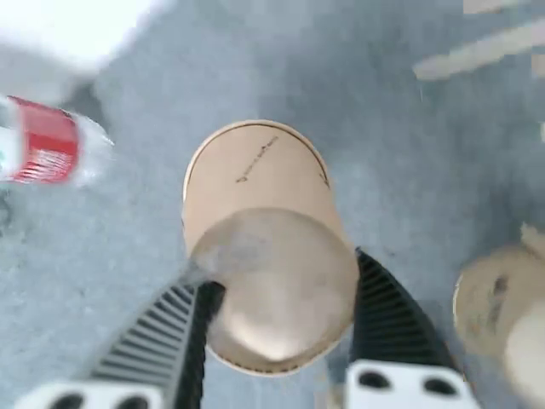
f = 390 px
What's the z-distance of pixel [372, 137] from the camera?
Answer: 241 millimeters.
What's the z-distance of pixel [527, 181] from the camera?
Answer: 215 millimeters.
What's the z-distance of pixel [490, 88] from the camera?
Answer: 223 millimeters.
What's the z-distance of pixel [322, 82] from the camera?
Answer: 252 millimeters.
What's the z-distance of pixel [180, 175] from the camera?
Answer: 285 millimeters.
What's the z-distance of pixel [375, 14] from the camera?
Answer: 239 millimeters.
